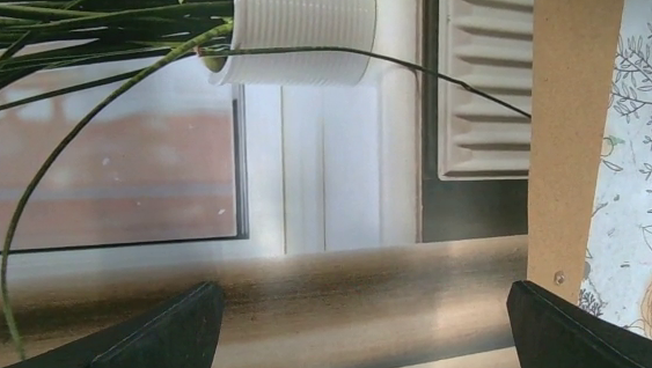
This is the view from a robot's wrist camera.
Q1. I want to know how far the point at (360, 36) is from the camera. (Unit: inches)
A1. 6.4 inches.

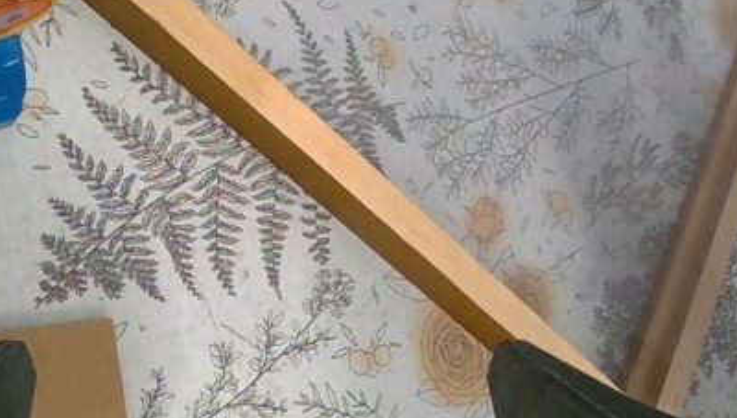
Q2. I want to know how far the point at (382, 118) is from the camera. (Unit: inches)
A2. 12.5 inches.

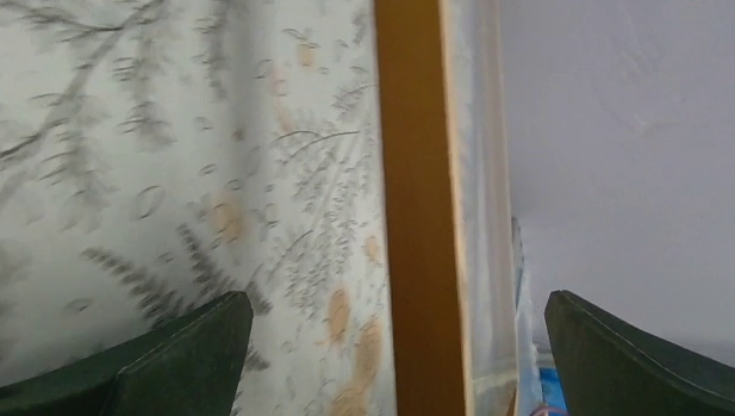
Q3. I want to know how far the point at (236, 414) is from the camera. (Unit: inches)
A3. 6.3 inches.

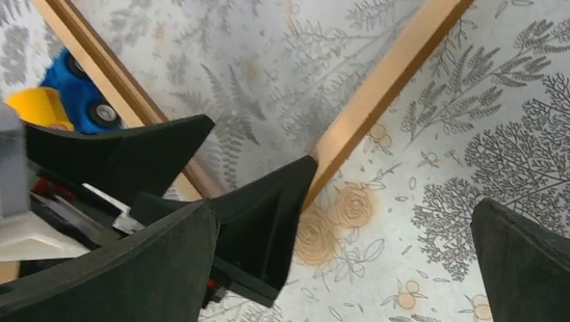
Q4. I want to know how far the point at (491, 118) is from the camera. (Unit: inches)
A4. 8.9 inches.

